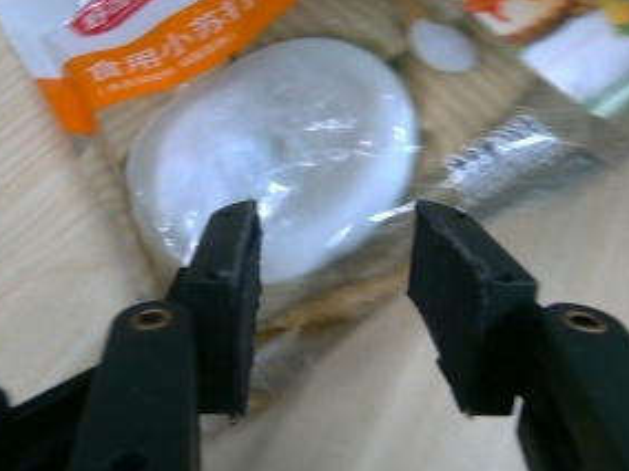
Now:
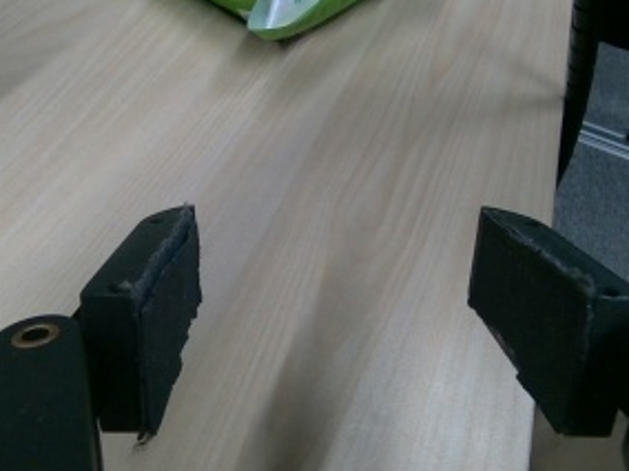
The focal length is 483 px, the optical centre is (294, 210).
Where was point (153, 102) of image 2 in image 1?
hidden
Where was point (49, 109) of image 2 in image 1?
hidden
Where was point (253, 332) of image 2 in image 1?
out of view
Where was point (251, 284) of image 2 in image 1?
out of view
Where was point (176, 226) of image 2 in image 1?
on the gripper
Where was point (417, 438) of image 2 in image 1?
out of view
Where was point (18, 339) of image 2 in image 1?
on the gripper
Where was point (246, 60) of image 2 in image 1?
hidden
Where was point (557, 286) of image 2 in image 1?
on the gripper
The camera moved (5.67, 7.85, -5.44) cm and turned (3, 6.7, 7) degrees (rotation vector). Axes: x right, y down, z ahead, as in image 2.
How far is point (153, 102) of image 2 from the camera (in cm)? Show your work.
In image 1: hidden, so can't triangulate
Depth by eye ≈ 21.6 cm
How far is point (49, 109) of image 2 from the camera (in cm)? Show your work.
In image 1: hidden, so can't triangulate
Depth by eye ≈ 20.6 cm
